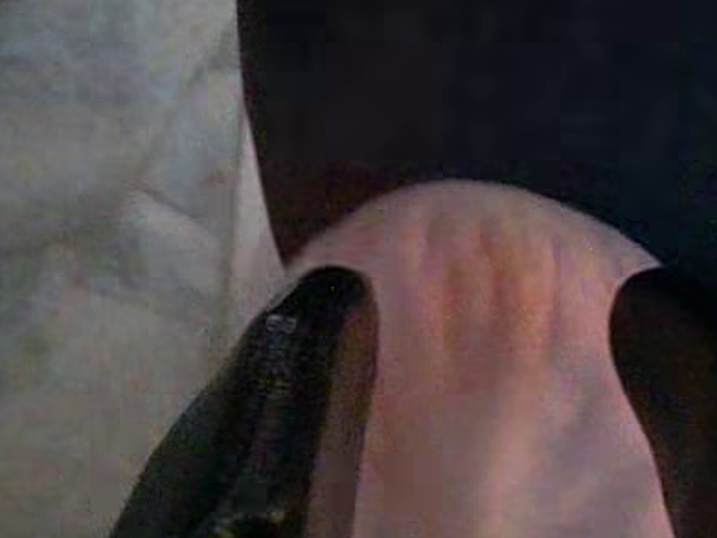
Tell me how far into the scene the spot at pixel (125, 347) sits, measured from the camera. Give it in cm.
It's roughly 49.3 cm from the lens.
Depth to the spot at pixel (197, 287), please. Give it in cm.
About 51.9 cm from the camera.
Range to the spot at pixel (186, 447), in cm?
Maybe 6.6 cm.
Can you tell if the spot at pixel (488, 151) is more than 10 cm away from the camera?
Yes.
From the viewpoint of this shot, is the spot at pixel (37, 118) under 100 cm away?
Yes.
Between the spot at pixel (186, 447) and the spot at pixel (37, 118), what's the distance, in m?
roughly 0.539 m
